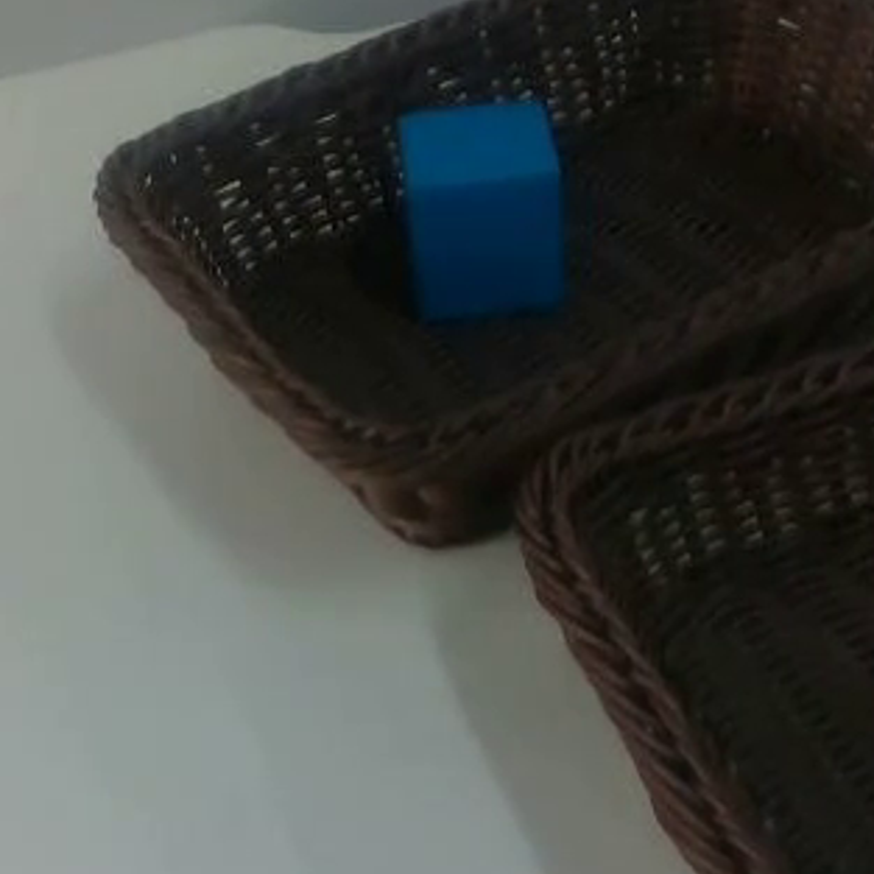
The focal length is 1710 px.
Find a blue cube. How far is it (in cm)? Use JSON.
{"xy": [484, 208], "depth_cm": 54.8}
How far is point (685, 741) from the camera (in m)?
0.41
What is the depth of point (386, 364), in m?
0.57
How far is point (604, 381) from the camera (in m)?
0.48
